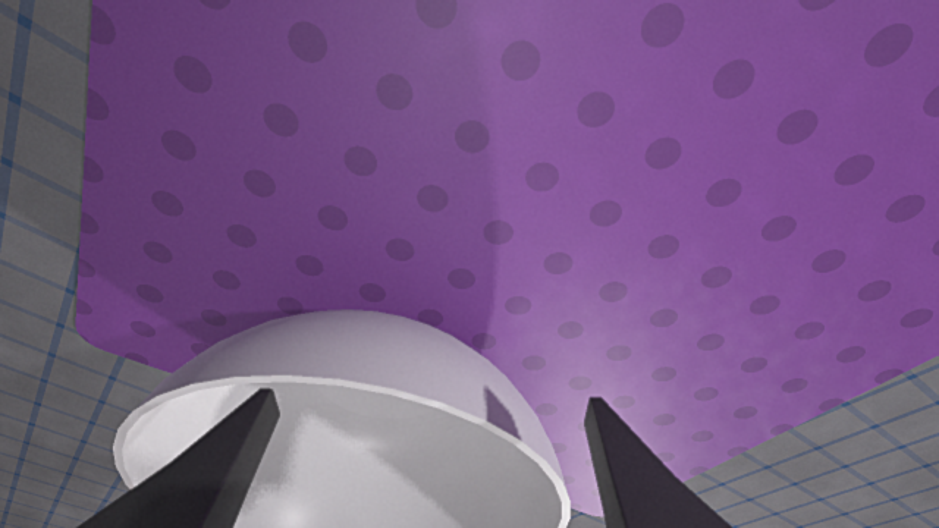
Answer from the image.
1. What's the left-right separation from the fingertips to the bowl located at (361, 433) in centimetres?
Left by 5.0 cm
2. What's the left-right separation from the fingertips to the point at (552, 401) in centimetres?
Right by 5.2 cm
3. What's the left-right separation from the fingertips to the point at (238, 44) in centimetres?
Left by 5.9 cm
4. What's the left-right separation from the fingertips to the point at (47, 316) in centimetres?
Left by 19.2 cm
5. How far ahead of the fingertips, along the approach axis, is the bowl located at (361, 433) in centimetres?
8.1 cm
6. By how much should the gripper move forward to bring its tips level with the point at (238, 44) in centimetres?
6.3 cm
